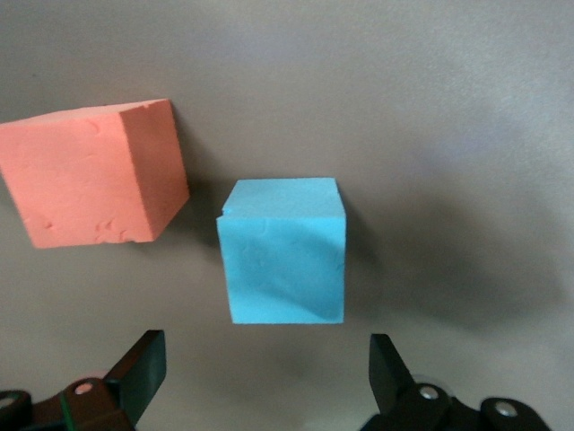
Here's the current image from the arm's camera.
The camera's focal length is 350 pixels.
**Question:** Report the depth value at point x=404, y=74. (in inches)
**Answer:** 7in.

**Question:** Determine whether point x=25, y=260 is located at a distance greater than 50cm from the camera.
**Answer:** Nope.

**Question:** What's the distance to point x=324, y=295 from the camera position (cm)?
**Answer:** 17cm.

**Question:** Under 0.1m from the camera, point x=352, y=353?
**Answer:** Nope.

